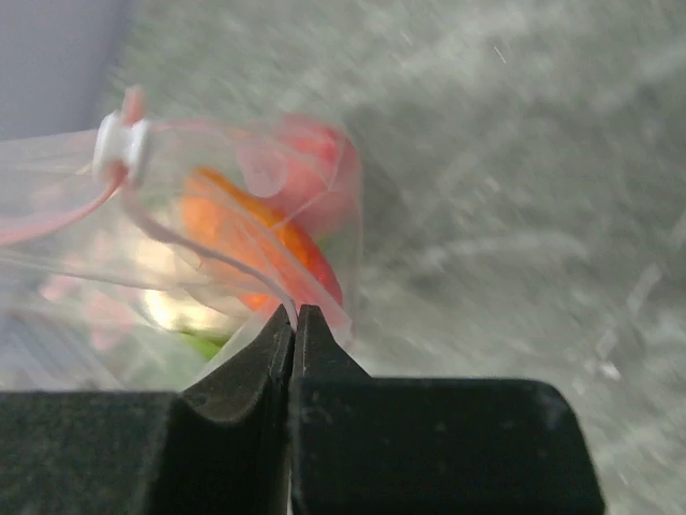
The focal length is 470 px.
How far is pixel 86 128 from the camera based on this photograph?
19.34 inches

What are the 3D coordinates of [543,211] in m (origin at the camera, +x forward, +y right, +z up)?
(0.289, 0.122, 0.028)

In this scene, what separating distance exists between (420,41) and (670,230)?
0.638 ft

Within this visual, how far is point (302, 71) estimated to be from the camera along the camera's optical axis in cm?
36.6

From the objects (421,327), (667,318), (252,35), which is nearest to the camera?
(667,318)

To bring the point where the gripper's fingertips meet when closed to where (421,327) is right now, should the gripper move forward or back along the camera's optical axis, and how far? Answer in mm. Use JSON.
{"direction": "forward", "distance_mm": 173}

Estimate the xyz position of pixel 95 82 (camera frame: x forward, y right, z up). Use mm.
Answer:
(475, -262, 186)

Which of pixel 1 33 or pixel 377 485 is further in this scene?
pixel 1 33

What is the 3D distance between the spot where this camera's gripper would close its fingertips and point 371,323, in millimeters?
194

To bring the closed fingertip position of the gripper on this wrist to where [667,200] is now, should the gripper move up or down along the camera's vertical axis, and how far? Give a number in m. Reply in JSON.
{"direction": "up", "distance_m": 0.049}

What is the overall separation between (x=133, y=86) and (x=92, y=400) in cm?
49.8

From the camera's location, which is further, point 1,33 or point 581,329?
point 1,33

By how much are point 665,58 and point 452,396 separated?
0.31 meters

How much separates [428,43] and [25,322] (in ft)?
1.77

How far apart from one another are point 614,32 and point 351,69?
16.8 centimetres

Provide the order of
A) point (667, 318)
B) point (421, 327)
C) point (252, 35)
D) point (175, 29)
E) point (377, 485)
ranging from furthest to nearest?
point (175, 29) > point (252, 35) > point (421, 327) > point (667, 318) > point (377, 485)

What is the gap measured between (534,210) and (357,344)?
0.15 metres

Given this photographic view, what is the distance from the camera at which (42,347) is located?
1.705 ft

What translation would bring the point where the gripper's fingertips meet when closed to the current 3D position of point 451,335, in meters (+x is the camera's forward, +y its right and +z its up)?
(0.164, 0.085, -0.034)

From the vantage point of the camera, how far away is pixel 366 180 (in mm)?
342

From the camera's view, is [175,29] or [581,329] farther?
[175,29]

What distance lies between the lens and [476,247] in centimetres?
30.6

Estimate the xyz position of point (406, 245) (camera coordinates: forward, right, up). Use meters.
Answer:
(0.327, 0.044, 0.009)

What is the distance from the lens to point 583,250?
279mm

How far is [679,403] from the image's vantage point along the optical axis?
0.26 m

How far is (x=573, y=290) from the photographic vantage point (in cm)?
28.2

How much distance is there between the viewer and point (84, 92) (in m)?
0.47
